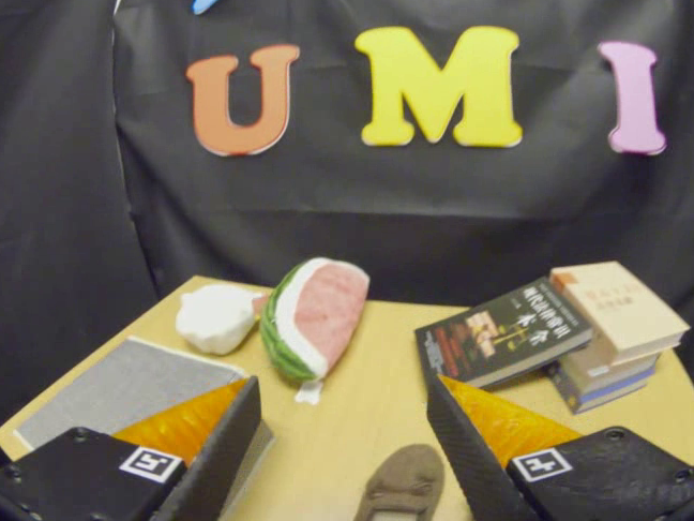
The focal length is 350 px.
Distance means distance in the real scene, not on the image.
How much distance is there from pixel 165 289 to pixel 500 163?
3.692 feet

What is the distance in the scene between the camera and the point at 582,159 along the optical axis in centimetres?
61.1

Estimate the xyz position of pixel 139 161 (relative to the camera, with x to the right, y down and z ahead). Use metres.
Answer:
(-0.650, -0.334, 0.889)

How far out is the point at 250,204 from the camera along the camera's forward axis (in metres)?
0.870

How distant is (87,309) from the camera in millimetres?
857

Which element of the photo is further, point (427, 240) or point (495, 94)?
point (427, 240)

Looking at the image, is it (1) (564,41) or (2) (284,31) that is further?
(2) (284,31)

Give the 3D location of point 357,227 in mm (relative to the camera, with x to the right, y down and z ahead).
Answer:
(24, -89, 819)

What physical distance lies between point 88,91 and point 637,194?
1581 millimetres

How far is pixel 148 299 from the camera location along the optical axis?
41.57 inches

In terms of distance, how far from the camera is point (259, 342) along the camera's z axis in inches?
25.18

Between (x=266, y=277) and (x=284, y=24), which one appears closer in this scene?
(x=284, y=24)

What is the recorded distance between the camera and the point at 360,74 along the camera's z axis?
0.666 metres

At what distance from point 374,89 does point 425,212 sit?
1.122 feet

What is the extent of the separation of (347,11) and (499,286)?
2.792ft

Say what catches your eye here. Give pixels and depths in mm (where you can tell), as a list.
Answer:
- watermelon-slice plush (317, 318): 530 mm
- grey storage box (124, 388)
- brown slipper-like shoe (395, 511)
- white plush (215, 318): 564 mm
- wooden table (347, 436): 422 mm
- dark book (502, 333): 490 mm

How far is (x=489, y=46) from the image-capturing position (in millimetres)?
563

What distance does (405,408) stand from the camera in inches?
18.41
